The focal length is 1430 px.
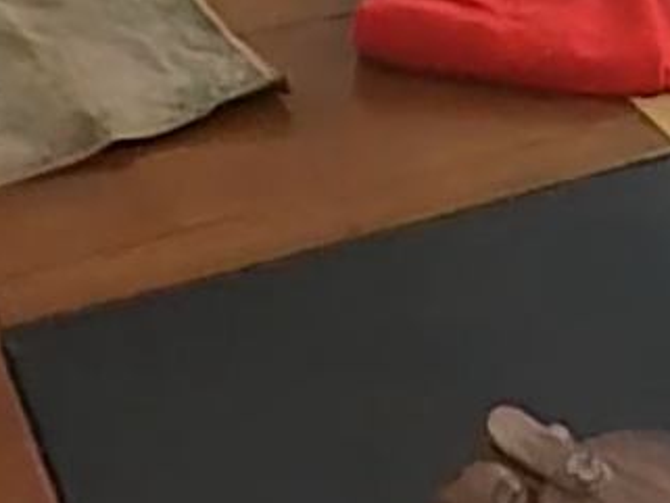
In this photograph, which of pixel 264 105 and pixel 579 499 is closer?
pixel 579 499

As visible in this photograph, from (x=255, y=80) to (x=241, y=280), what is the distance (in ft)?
0.557

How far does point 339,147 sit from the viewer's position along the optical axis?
2.481 ft

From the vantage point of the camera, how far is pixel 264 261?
2.264ft

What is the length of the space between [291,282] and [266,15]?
26.3 centimetres

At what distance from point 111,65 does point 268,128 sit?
11.0 cm

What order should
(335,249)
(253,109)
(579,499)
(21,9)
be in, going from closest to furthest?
(579,499)
(335,249)
(253,109)
(21,9)

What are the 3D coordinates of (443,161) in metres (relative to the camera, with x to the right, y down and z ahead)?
(0.058, -0.048, 0.759)

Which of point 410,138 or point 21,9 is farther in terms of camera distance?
point 21,9

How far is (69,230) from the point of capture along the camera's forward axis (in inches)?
28.77

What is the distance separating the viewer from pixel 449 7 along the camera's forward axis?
0.831 meters

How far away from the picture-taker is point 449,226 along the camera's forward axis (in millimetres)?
718

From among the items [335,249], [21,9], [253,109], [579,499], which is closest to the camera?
[579,499]

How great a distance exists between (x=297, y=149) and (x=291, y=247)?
7.6 centimetres

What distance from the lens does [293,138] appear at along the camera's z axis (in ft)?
2.518

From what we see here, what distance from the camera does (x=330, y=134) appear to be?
76.8 cm

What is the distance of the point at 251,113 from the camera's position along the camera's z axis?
2.566 feet

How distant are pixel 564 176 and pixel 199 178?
0.633ft

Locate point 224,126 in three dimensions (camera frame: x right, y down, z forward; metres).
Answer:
(-0.059, -0.067, 0.779)

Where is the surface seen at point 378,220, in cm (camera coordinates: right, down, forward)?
(2.2, -1.6, 71.2)

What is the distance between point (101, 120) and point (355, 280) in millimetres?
168

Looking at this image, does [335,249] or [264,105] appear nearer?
[335,249]

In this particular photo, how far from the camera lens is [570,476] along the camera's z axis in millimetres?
397
